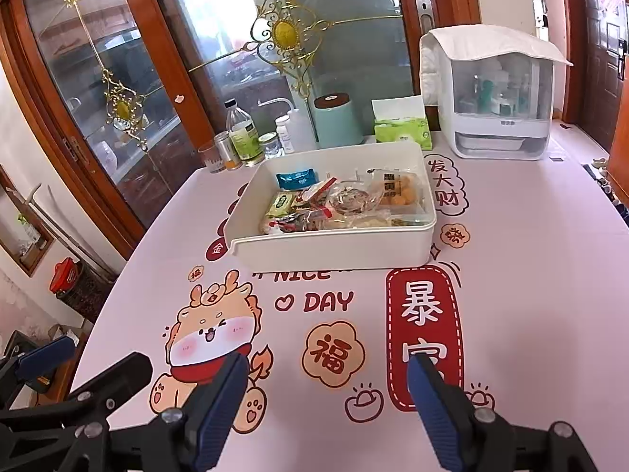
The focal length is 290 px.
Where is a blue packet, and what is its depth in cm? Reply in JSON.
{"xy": [298, 180], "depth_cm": 55.6}
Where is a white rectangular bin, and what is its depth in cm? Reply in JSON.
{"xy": [370, 247], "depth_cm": 38.1}
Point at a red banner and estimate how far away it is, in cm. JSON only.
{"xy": [422, 314], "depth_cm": 36.1}
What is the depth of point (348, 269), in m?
0.432
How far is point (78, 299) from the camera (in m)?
1.083
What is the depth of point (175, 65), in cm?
56.6
